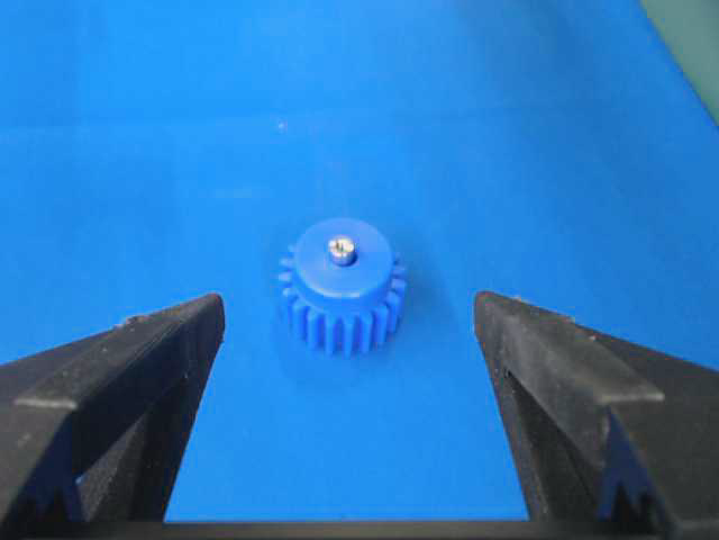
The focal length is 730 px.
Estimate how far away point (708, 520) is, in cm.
7.8
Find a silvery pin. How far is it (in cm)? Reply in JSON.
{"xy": [339, 249], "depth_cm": 35.4}
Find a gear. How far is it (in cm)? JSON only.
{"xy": [343, 290], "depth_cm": 34.2}
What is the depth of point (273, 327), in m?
0.379
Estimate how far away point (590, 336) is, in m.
0.116
